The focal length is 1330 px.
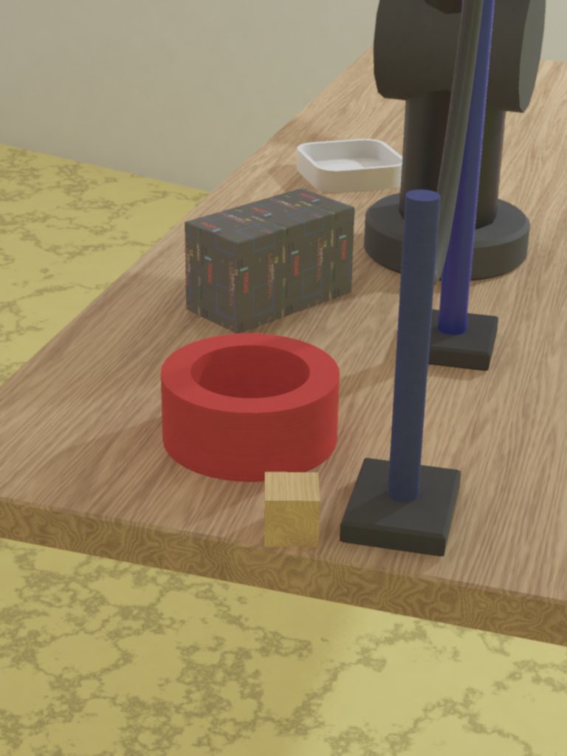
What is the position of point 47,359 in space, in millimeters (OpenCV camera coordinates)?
(-171, -14, 964)

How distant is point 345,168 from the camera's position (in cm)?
136.6

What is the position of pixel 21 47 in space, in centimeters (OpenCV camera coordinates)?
(-84.3, -106.4, 429.0)

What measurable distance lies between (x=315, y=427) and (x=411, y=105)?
0.38 metres

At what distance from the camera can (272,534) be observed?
29.51 inches

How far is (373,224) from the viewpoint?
44.61 inches

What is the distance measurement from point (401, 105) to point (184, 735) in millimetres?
951

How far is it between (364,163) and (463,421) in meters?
0.56

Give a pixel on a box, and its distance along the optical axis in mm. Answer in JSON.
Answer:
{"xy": [268, 258], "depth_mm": 1002}

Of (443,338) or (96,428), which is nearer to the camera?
(96,428)

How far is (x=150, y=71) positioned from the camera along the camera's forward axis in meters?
4.05

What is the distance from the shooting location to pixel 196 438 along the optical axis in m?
0.81

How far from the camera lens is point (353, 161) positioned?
1.39m

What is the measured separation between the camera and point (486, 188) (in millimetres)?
1109

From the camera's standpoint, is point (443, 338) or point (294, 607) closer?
point (443, 338)

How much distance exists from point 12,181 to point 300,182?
2971mm

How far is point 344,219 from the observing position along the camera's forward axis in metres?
1.05

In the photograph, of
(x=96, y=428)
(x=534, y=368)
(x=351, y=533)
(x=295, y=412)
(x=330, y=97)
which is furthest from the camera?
(x=330, y=97)
